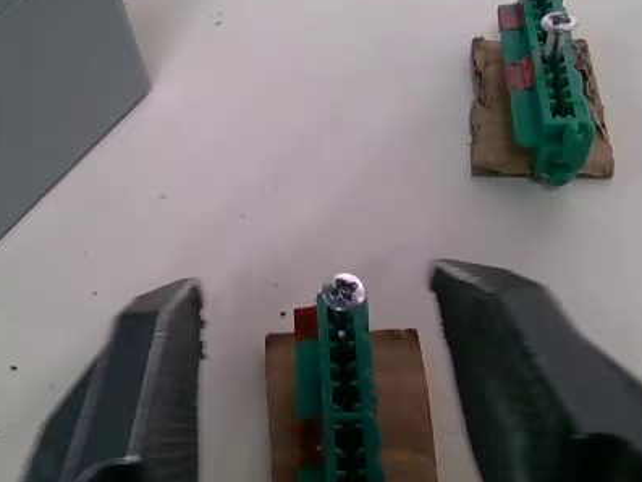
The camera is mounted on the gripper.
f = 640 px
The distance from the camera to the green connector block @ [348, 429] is 3.5 in.
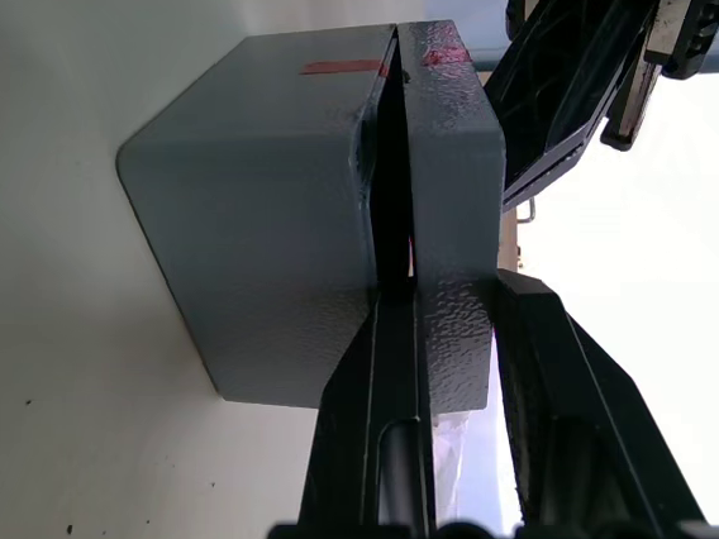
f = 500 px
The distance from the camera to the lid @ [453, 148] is 3.1 in.
